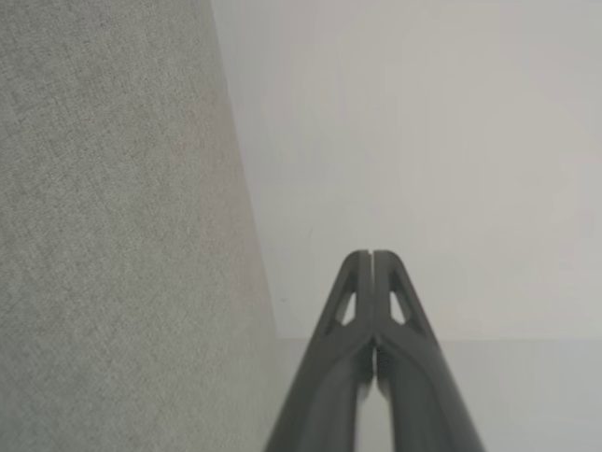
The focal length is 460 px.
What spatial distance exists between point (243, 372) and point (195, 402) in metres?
0.09

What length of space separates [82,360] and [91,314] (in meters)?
0.02

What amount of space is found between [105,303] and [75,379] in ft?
0.11

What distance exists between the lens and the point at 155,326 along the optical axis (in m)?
0.26

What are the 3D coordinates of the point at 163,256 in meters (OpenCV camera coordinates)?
(-0.075, 0.016, 0.269)

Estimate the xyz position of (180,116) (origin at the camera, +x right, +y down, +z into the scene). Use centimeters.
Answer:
(-7.3, -6.8, 28.8)

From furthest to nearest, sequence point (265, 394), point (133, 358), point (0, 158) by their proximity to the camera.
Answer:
point (265, 394) → point (133, 358) → point (0, 158)

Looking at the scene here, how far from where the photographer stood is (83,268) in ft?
0.68

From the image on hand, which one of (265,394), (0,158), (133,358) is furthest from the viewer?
(265,394)

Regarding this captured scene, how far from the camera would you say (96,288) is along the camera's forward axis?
0.705 ft

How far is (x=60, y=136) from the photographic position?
0.626 ft

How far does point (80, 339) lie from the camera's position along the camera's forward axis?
20.7cm

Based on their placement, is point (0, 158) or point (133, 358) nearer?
point (0, 158)

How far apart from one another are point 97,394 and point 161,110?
0.14m

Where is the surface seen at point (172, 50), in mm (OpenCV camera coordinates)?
(-76, -104, 276)

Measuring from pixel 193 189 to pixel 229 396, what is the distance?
0.534 ft

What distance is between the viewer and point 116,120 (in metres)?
0.22

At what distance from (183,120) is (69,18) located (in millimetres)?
103

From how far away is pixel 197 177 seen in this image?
1.016 ft

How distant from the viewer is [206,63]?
327 mm

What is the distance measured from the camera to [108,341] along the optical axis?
224mm

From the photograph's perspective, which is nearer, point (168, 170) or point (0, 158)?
point (0, 158)

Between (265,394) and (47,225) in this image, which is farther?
(265,394)
